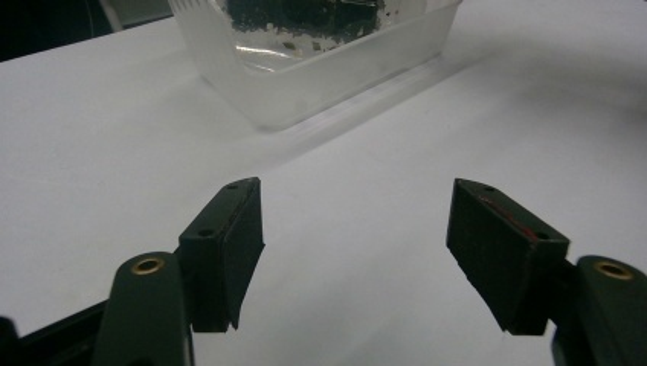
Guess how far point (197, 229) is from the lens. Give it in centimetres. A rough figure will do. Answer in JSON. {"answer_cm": 7}
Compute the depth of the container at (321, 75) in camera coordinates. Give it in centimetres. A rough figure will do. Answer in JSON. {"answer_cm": 24}
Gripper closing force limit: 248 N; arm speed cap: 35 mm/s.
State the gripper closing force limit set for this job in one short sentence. The gripper closing force limit is 248 N.
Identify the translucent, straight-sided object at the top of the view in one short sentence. It is a clear plastic container.
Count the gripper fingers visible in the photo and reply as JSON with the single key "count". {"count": 2}
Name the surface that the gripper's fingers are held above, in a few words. A white tabletop
